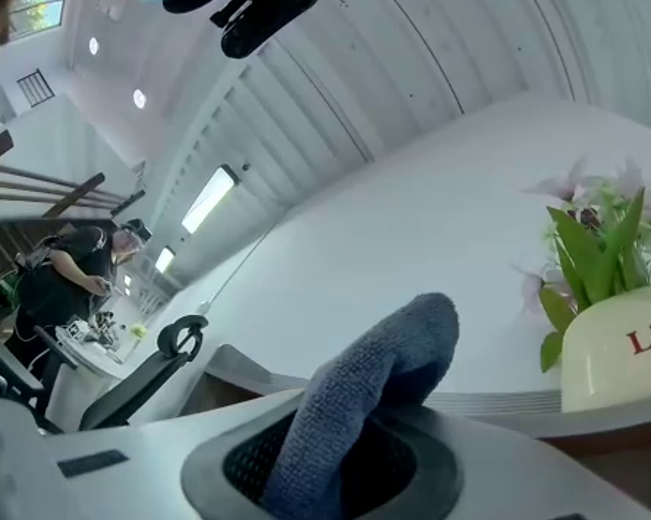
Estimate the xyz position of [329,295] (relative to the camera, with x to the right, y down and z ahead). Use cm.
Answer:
(0.9, 8.5, 53.1)

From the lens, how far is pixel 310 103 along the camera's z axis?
137.2 centimetres

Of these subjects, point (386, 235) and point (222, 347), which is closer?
point (222, 347)

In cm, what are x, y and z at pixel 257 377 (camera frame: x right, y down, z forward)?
(-13.1, 22.1, 37.7)

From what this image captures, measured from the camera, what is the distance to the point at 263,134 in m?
1.630

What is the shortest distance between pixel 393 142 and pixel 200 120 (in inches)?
64.39

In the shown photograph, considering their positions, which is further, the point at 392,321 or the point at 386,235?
the point at 386,235

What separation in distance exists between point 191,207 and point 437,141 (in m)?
2.179

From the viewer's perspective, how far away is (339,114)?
1.378 metres

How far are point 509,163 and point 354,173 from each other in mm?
1139

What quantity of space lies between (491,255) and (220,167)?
6.147 ft

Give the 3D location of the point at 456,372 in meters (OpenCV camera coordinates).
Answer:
(0.154, 0.129, 0.216)

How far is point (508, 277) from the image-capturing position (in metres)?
0.264

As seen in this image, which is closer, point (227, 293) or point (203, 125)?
point (227, 293)

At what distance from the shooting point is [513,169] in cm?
43.8

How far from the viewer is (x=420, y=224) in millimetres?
518

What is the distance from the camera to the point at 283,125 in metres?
1.538

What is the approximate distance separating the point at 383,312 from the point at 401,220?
0.316 m

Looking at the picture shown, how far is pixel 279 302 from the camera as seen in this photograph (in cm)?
67.1

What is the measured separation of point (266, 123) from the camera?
1563 millimetres

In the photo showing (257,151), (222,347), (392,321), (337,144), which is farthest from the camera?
(257,151)

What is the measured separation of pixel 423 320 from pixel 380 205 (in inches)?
29.23

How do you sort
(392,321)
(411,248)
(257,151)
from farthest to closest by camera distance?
(257,151), (411,248), (392,321)
